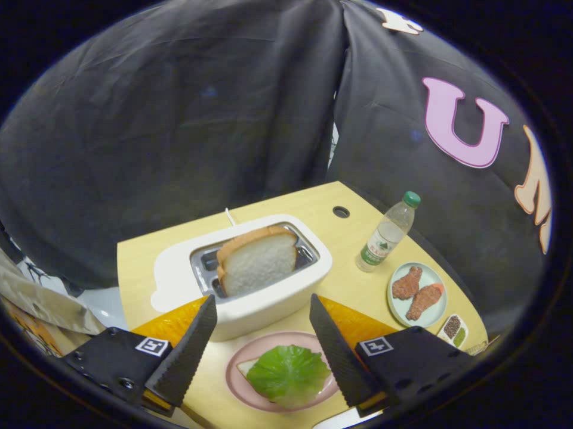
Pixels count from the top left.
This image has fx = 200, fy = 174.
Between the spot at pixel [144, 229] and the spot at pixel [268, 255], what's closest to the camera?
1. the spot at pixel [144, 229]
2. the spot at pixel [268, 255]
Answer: 2
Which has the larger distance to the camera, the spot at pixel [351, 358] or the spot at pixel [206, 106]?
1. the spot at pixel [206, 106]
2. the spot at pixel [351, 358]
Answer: 1
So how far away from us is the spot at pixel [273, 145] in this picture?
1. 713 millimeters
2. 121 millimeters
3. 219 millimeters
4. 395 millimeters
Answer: 1
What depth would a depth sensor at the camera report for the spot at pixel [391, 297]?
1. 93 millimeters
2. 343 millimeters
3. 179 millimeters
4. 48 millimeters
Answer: 2
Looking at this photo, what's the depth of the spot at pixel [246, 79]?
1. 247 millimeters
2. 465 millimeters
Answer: 2
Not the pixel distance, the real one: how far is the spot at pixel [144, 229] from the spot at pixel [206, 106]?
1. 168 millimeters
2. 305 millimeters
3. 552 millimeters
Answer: 3
